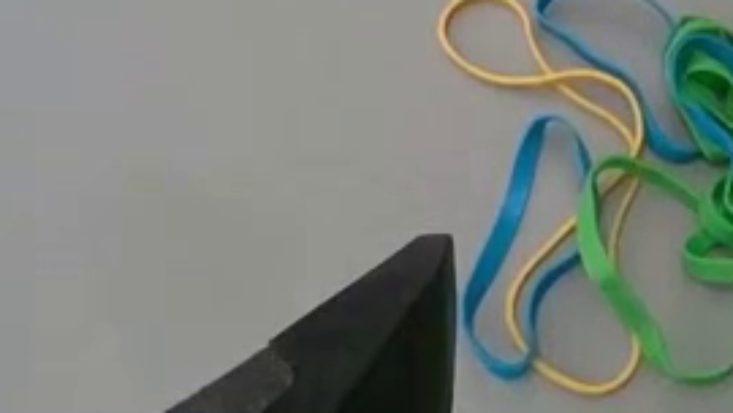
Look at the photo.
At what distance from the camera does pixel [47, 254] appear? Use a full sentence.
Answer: In this image, the depth of pixel [47, 254] is roughly 27.0 centimeters.
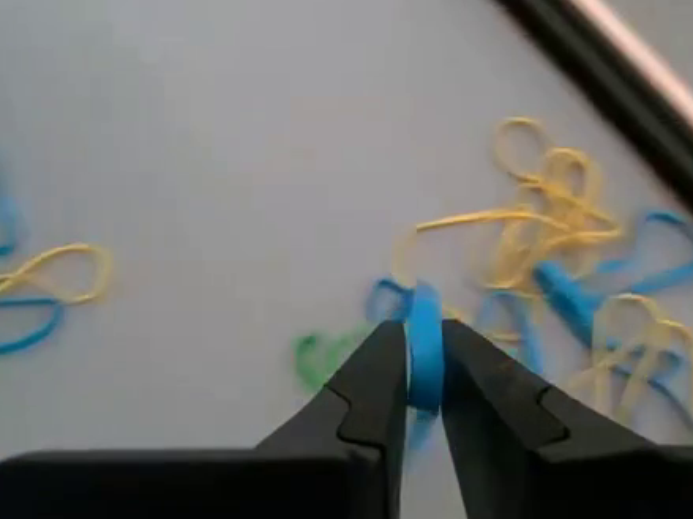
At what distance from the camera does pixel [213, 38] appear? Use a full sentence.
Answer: In this image, the depth of pixel [213, 38] is roughly 28.9 centimeters.
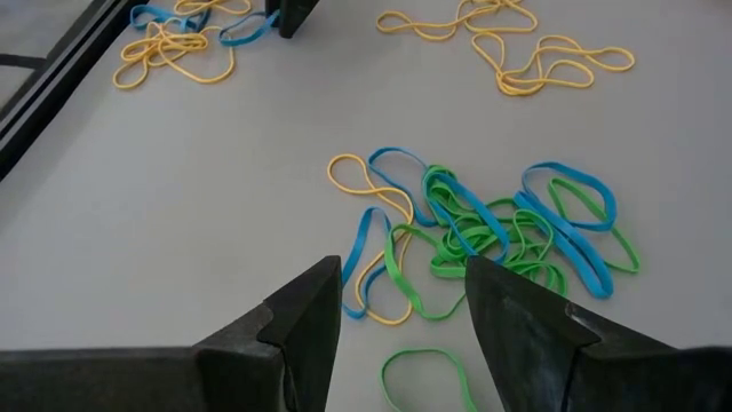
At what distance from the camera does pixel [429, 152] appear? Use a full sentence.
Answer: In this image, the depth of pixel [429, 152] is roughly 28.6 centimeters.
